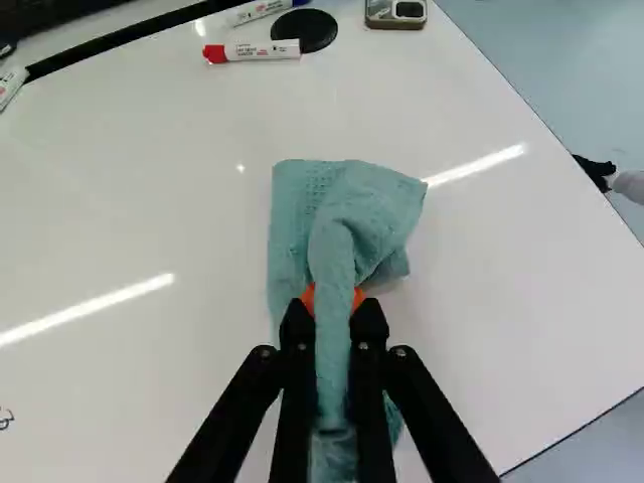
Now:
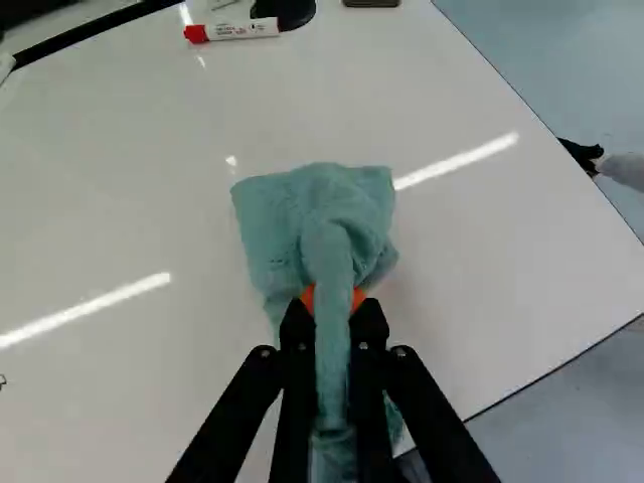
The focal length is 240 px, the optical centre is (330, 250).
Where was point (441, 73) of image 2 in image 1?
[467, 100]
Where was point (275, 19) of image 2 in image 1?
[296, 41]
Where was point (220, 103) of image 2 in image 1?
[239, 126]
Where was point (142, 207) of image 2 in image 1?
[157, 236]
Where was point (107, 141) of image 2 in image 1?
[121, 163]
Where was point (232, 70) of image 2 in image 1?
[252, 92]
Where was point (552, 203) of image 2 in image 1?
[587, 242]
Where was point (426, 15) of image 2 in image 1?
[450, 38]
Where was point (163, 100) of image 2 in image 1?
[180, 121]
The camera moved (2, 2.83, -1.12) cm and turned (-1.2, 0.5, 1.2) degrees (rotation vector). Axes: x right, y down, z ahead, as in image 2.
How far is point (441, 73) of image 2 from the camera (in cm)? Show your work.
Same point in image 1: (467, 100)
Lens distortion: small
Without the rotation = (467, 100) rotated by (1.2, -0.5, -1.2) degrees = (463, 91)
Parallax in x = 463 - 441 = 22 px
Pixels from centre = 463 - 330 = 133 px
Depth = (focal length · move right - pixels from centre · move ahead) / parallax = (240 · 2 - 133 · (-1.12)) / 22 = (480 - (-148.96)) / 22 = 628.96 / 22 = 28.6 cm
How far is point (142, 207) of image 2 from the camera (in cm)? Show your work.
Same point in image 1: (157, 236)
Lens distortion: small
Without the rotation = (157, 236) rotated by (1.2, -0.5, -1.2) degrees = (153, 235)
Parallax in y = 235 - 207 = 28 px
Pixels from centre = 235 - 250 = -15 px
Depth = (focal length · move down - pixels from centre · move ahead) / parallax = (240 · 2.83 - (-15) · (-1.12)) / 28 = (679.2 - 16.8) / 28 = 662.4 / 28 = 23.7 cm
